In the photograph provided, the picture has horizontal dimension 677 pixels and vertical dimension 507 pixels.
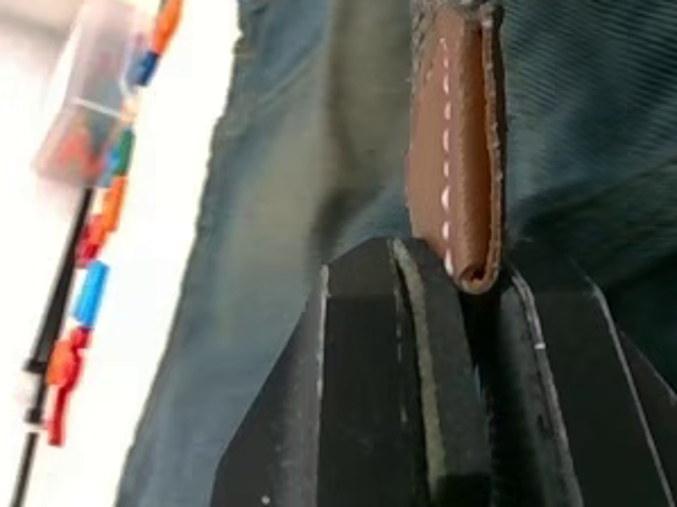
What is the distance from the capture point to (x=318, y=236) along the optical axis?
0.834 feet

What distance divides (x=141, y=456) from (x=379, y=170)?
193 millimetres

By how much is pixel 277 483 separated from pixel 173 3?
644 millimetres

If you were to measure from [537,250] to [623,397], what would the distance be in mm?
20

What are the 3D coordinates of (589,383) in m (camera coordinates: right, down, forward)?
(0.019, 0.010, 0.067)

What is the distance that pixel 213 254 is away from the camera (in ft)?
1.276

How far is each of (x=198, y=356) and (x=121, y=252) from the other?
0.847 feet

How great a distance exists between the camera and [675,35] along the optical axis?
129 millimetres

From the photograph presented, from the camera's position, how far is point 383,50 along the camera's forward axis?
257 mm

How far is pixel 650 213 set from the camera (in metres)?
0.108

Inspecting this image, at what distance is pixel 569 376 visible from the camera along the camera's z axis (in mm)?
67

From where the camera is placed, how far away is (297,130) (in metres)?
0.341

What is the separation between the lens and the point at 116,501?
1.289ft

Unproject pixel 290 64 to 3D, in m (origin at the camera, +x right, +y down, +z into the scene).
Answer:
(-0.020, -0.078, 0.371)

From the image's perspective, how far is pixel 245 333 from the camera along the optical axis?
321 millimetres

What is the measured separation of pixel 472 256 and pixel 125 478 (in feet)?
1.111

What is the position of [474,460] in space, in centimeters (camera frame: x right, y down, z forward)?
(1.0, 1.5, 6.3)
